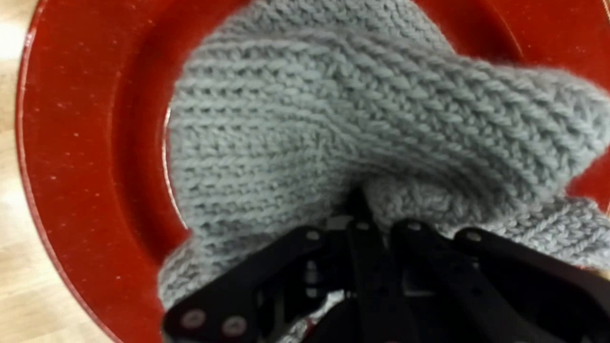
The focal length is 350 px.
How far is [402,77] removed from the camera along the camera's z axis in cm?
12.6

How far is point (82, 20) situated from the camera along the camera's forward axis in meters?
0.143

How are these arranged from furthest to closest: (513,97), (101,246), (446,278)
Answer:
(101,246) > (513,97) > (446,278)

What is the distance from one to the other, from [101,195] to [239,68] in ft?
0.299

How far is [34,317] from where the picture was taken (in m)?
0.185

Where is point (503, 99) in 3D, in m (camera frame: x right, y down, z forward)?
(0.069, -0.025, 0.121)

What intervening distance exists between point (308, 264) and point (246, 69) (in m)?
0.075

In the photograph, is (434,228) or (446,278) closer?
(446,278)

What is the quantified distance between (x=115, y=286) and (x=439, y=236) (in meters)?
0.150

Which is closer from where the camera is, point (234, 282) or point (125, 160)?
point (234, 282)

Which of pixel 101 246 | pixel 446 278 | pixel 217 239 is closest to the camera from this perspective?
pixel 446 278

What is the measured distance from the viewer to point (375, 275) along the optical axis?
0.093 meters

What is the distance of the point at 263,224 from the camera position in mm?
147

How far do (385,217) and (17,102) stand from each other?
0.508 ft

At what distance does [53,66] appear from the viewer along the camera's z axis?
0.469ft

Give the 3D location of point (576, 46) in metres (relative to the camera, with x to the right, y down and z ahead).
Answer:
(0.129, -0.060, 0.167)

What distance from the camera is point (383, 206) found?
14.1 centimetres

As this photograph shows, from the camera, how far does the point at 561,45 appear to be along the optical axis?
167 mm

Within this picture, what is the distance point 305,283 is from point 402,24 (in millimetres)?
118

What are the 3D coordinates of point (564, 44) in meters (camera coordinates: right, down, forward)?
(0.123, -0.061, 0.167)

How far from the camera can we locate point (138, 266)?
173 mm

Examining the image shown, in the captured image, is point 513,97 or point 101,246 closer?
point 513,97
